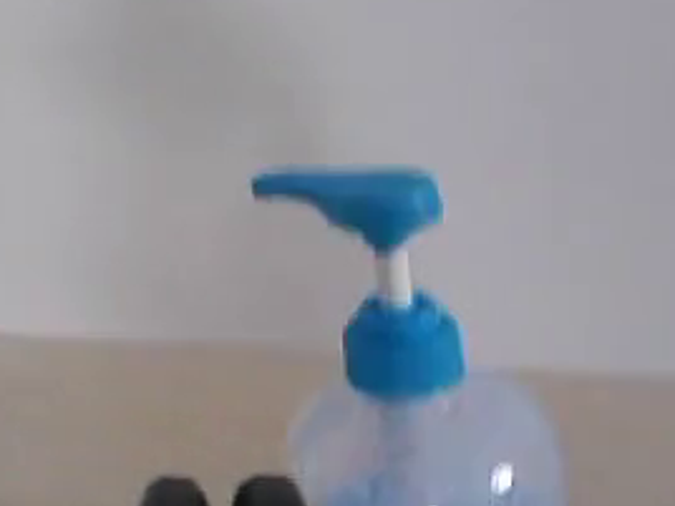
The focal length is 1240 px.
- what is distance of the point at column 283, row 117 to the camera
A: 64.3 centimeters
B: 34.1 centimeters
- A
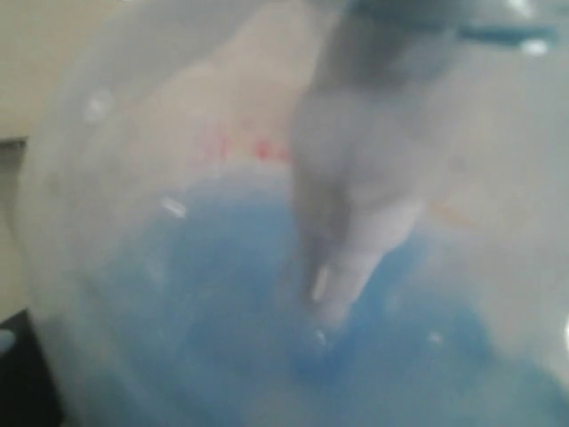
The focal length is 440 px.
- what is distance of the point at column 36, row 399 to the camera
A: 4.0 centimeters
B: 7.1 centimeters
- B
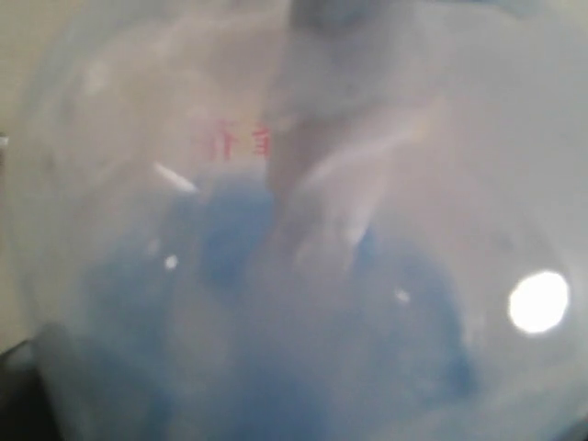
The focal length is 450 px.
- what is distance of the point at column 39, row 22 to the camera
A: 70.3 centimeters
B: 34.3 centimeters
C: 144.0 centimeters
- B
